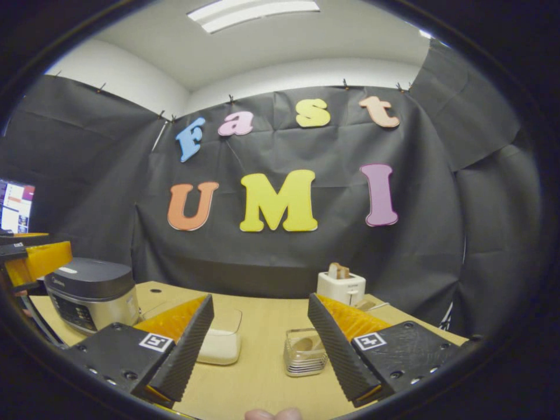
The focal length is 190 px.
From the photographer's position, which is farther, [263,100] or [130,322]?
[263,100]

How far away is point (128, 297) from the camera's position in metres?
0.26

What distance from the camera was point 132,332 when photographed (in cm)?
5.2

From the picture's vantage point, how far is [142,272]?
931 millimetres

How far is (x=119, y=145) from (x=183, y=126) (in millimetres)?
561

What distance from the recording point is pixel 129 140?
3.400ft

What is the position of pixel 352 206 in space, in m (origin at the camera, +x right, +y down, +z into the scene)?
(0.313, -0.022, 0.795)

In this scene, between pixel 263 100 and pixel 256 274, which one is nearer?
pixel 256 274

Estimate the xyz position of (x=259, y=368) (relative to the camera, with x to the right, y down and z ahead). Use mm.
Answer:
(-27, 361, 259)

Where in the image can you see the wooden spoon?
[301, 343]

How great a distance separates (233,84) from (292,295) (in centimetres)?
274.0

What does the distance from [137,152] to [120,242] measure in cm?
77.8

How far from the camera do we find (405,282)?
0.68m

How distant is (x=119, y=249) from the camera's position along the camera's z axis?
2.908ft

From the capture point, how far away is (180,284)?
0.88 metres

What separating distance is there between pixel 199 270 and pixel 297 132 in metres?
0.99

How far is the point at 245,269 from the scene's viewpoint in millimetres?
823

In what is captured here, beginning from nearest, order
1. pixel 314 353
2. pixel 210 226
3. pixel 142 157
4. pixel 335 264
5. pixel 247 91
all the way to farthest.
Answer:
pixel 314 353
pixel 335 264
pixel 210 226
pixel 142 157
pixel 247 91
